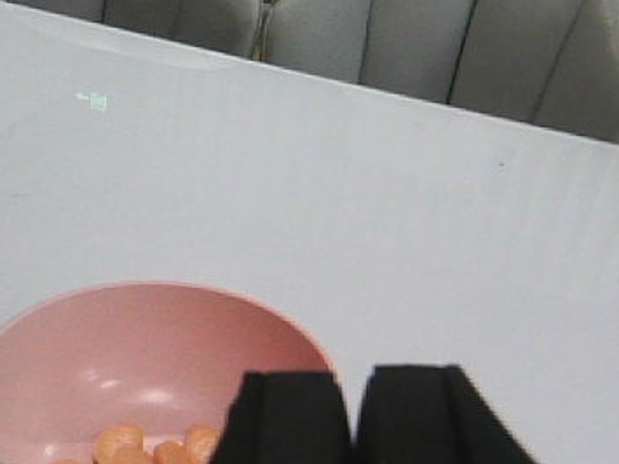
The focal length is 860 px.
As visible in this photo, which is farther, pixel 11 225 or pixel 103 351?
pixel 11 225

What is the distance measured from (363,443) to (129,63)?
30.06 inches

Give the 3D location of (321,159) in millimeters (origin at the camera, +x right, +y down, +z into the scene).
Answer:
(10, -58, 688)

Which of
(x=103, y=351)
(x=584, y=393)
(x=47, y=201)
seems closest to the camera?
(x=103, y=351)

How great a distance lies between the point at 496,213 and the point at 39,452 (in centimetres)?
40.4

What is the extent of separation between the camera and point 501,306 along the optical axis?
528 millimetres

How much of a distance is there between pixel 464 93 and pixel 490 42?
7.4 cm

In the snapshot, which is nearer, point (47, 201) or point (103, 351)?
point (103, 351)

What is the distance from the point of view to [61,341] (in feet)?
1.17

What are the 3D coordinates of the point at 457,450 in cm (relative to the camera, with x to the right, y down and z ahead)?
(1.6, 2.4, 9.6)

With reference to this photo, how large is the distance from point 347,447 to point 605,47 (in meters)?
1.00

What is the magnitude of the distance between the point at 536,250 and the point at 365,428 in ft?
1.71

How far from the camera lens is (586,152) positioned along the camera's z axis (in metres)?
0.80

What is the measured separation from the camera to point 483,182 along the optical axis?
699 mm

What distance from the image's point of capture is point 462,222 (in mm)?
625

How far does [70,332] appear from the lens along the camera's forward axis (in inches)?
14.19

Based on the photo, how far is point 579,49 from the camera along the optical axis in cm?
103.0

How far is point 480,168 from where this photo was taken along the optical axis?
72.5 centimetres

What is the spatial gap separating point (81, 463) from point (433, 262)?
0.28m

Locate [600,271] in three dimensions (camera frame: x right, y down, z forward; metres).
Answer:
(0.202, 0.027, 0.593)

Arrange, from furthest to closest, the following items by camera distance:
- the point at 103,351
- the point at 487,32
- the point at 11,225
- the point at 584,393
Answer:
the point at 487,32, the point at 11,225, the point at 584,393, the point at 103,351

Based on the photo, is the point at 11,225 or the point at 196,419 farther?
the point at 11,225

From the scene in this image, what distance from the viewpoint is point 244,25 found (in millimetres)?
1068
